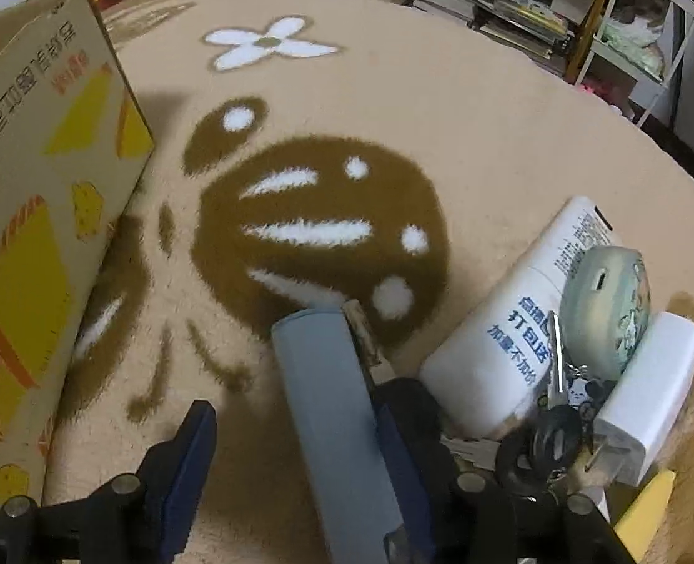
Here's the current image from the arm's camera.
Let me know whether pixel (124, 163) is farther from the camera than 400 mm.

No

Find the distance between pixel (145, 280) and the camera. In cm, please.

~16.3 cm

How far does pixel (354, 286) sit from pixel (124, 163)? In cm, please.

~13.2 cm

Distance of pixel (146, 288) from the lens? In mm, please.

~161 mm

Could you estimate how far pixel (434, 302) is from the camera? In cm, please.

~16.6 cm

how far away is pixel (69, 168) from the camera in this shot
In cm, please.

~12.5 cm

